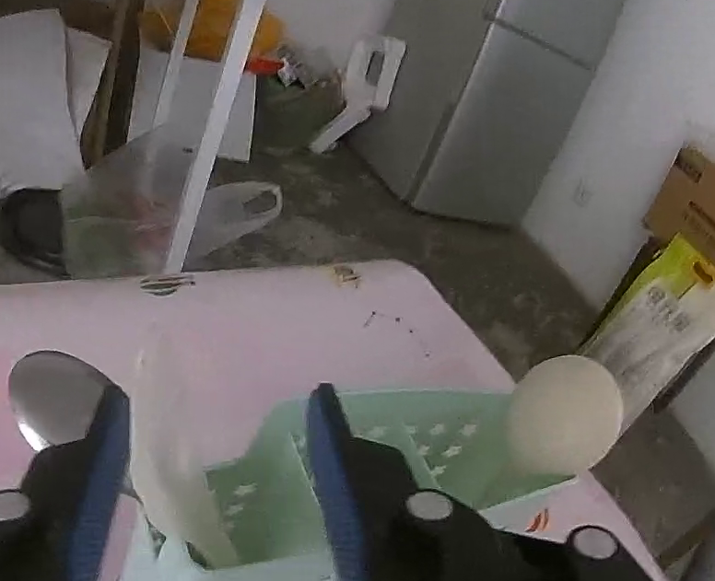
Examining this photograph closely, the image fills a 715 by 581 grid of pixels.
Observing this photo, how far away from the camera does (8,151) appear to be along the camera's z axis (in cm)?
110.5

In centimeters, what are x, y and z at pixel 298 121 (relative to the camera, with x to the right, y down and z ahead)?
(-19.5, -59.1, 191.5)

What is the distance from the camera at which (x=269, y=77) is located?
175.3cm

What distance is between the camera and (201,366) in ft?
1.286

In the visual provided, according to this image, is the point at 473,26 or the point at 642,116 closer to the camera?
the point at 473,26

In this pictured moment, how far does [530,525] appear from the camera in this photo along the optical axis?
403 millimetres

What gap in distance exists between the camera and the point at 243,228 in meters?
1.114

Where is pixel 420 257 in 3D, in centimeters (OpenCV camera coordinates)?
(20.2, -10.3, 179.9)

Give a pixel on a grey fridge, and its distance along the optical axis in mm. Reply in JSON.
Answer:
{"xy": [522, 17], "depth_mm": 1655}

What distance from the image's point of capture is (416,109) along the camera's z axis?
1955 mm

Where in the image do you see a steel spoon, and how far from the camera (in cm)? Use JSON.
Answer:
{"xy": [57, 403], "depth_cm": 17.1}

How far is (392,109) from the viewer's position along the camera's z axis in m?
2.074

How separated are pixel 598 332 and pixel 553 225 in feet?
2.968

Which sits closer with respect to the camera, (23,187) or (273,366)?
(273,366)

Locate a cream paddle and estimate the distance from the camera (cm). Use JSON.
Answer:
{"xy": [561, 421], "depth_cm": 24.3}

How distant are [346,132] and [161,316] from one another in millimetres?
2003

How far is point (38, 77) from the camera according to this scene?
1079 mm

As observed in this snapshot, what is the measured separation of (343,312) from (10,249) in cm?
86.7

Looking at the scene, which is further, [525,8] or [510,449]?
[525,8]

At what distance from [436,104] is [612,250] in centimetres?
87.8
